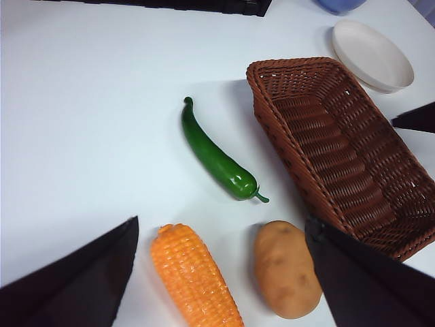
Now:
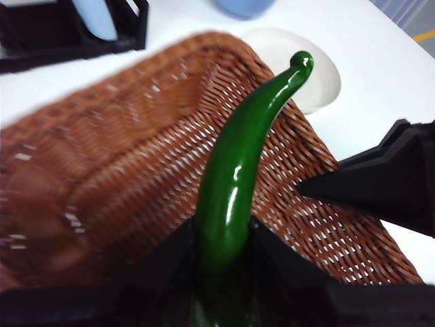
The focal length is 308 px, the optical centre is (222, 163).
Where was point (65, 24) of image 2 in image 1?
out of view
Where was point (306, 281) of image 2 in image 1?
on the gripper
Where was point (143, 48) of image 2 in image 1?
[263, 15]
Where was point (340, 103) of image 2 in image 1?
[410, 91]
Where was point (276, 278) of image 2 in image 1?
on the gripper
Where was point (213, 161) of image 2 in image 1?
moved
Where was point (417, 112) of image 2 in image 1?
out of view
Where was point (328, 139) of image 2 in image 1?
hidden
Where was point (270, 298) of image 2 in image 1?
on the gripper
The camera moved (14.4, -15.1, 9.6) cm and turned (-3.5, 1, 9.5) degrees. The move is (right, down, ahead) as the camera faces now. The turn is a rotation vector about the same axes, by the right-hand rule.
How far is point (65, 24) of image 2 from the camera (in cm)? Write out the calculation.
Same point in image 1: out of view, so can't triangulate
Depth ≈ 45.9 cm
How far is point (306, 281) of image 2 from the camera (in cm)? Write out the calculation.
Same point in image 1: it moves with the camera, so can't triangulate
Depth ≈ 7.9 cm
